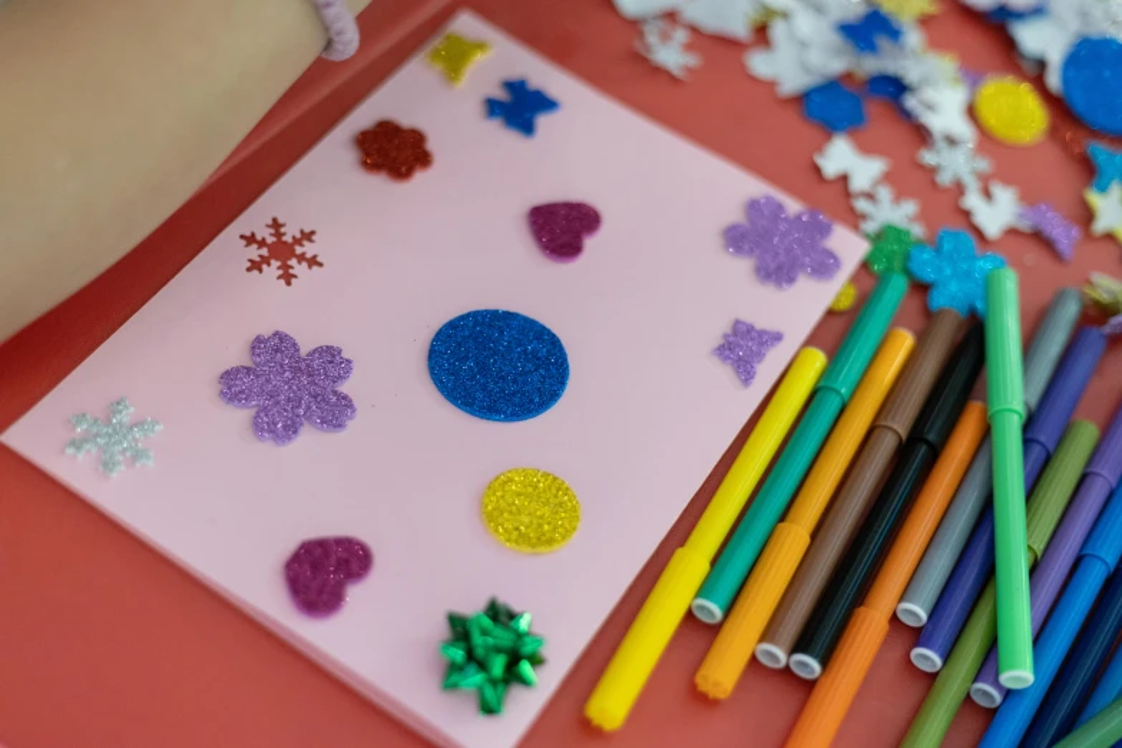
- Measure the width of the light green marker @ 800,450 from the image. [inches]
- 0.4 in
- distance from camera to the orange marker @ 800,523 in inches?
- 20.6 in
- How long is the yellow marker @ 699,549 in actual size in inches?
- 5.2 in
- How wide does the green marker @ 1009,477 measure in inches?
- 0.4 in
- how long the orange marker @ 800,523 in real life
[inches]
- 5.0 in
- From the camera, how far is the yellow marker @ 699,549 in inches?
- 20.3 in
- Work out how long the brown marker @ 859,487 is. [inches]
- 5.0 in
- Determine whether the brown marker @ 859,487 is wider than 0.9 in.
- no
